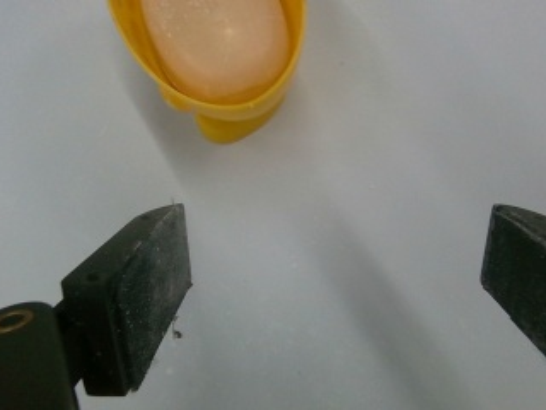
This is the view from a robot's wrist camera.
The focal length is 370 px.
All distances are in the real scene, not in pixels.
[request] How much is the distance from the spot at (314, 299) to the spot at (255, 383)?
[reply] The Euclidean distance from the spot at (314, 299) to the spot at (255, 383) measures 4.0 centimetres.
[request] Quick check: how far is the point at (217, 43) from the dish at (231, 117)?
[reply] Going straight from the point at (217, 43) to the dish at (231, 117) covers 2.9 centimetres.
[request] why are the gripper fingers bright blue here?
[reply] They aren't blue, the fingers are black or very dark.
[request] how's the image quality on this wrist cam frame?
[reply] A bit soft and grainy
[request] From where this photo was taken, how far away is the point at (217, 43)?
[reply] Measured from the camera, the point at (217, 43) is 14.8 centimetres away.
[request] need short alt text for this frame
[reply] Open gripper near a cup holding an egg-like object
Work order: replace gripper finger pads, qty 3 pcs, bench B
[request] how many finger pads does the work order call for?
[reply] 3 pcs
